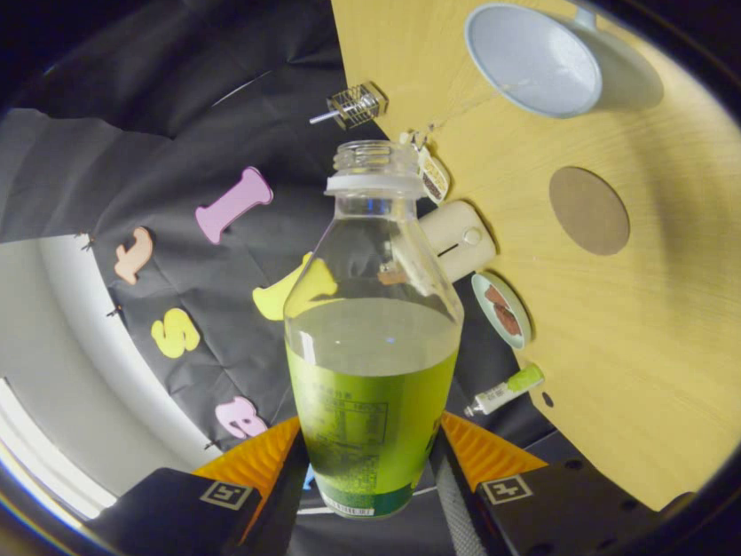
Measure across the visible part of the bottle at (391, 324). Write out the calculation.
True size ≈ 5.2 cm
Endpoints: (286, 344), (464, 311)
Size in pixels = √((464 - 286)² + (344 - 311)²) = 181 px
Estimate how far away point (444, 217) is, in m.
0.411
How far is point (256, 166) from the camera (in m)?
0.735
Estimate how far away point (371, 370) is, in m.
0.070
